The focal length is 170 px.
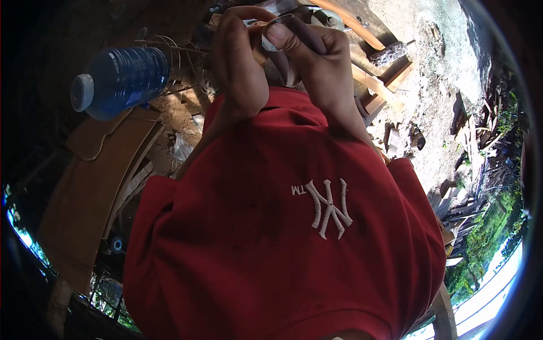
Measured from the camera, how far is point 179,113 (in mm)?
1227

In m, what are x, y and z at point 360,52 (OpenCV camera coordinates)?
(0.351, -0.468, 0.480)

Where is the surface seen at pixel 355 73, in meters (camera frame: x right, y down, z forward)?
(0.314, -0.364, 0.499)

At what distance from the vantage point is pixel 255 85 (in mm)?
132

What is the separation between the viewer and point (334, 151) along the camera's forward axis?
0.167m

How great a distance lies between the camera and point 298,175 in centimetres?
15.6

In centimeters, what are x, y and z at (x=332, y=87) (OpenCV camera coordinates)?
(5.6, -7.7, 13.3)

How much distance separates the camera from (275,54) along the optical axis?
0.534 feet

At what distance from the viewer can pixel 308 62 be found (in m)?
0.122

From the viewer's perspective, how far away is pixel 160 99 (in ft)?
3.772

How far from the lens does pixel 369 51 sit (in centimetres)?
47.0

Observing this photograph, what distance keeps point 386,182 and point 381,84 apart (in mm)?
614

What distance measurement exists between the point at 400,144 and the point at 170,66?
206.7 cm

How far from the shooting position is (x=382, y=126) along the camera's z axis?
1.335 metres
